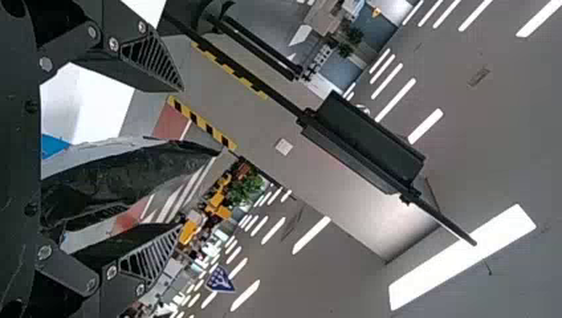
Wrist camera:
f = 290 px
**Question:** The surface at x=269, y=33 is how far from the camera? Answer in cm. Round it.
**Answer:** 404

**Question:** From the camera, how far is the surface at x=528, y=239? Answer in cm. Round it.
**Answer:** 169

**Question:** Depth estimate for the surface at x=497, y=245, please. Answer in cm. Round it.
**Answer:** 182

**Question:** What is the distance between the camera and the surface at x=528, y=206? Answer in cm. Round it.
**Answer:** 184

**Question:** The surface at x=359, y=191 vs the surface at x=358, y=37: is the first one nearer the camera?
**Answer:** yes

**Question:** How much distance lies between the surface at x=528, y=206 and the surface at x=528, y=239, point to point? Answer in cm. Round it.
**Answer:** 26

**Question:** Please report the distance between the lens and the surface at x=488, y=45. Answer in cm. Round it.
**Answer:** 374

